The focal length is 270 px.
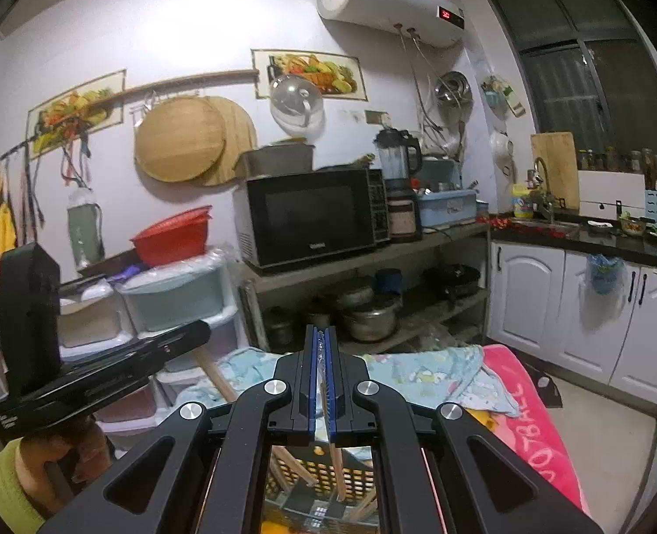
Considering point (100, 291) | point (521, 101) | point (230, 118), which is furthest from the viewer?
point (521, 101)

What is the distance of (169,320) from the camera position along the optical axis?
0.68 m

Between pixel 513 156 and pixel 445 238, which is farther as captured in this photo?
pixel 513 156

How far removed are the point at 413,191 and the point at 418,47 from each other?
1132 millimetres

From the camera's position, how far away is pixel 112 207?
78.9 centimetres

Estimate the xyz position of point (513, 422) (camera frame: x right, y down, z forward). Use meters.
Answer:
(0.342, 0.282, 0.341)

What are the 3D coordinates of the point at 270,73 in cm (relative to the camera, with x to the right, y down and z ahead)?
(-25.6, -88.0, 97.3)

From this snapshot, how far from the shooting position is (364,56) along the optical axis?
1.15m

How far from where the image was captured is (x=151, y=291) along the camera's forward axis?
0.61 m

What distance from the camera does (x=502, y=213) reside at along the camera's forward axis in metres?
1.38

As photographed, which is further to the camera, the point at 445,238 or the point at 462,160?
the point at 462,160

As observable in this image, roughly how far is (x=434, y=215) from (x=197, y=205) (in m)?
0.98

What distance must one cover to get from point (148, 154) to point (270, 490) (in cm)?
109.0

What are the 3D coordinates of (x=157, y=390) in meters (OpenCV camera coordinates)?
(-0.589, 0.431, 0.724)

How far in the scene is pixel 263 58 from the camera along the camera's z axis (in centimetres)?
94.3

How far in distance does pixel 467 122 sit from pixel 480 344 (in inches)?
52.34

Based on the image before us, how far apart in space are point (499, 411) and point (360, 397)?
496 mm

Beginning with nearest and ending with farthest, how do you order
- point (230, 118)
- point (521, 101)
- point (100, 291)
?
1. point (100, 291)
2. point (230, 118)
3. point (521, 101)

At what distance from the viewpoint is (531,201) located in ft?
4.14

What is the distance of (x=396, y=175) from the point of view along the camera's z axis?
961 mm

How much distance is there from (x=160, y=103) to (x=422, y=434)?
122.7cm

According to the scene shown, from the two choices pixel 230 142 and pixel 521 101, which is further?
pixel 521 101

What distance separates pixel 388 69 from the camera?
1.22 meters
